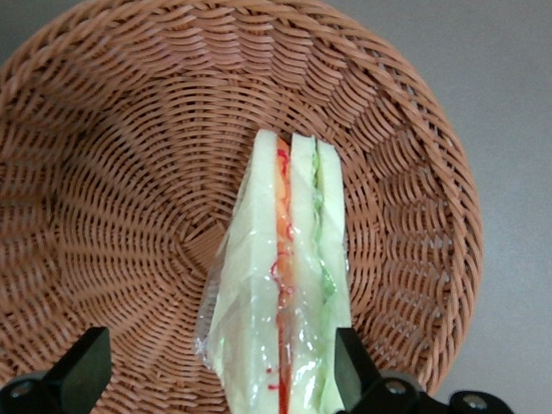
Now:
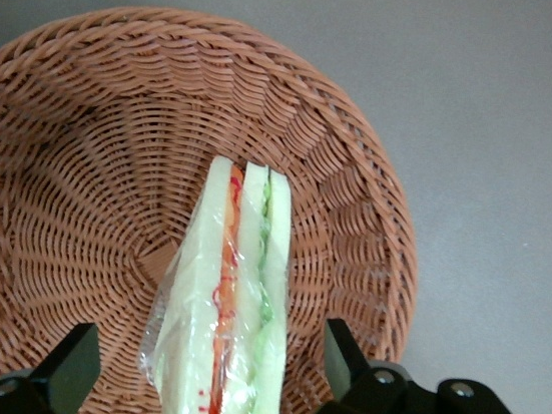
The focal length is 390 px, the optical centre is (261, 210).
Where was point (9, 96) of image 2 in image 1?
[45, 85]
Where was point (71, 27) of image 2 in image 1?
[104, 5]
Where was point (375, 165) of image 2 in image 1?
[431, 126]
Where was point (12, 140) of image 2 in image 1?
[50, 132]
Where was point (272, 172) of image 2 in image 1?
[320, 143]
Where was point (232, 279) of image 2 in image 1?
[289, 253]
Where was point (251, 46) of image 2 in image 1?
[293, 8]
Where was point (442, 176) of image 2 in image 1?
[496, 136]
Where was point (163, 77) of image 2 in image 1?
[198, 53]
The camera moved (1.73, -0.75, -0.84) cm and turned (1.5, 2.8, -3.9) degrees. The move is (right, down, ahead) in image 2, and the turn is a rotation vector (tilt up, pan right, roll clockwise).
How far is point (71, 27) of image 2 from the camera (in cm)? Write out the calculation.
Same point in image 1: (104, 5)
Lens distortion: small
Corrected for the turn = (104, 5) rotated by (-1.5, -2.8, 3.9) degrees = (98, 3)
Disparity in x = 98 - 71 = 27 px
Pixels from centre = 98 - 261 = -163 px
Depth = (focal length * move right - pixels from centre * move ahead) / disparity = (390 * 1.73 - (-163) * (-0.84)) / 27 = (674.7 - 136.92) / 27 = 537.78 / 27 = 19.9 cm
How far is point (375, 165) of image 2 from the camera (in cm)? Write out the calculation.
Same point in image 1: (431, 126)
Lens distortion: small
Corrected for the turn = (431, 126) rotated by (-1.5, -2.8, 3.9) degrees = (413, 149)
Disparity in x = 413 - 375 = 38 px
Pixels from centre = 413 - 261 = 152 px
Depth = (focal length * move right - pixels from centre * move ahead) / disparity = (390 * 1.73 - 152 * (-0.84)) / 38 = (674.7 - (-127.68)) / 38 = 802.38 / 38 = 21.1 cm
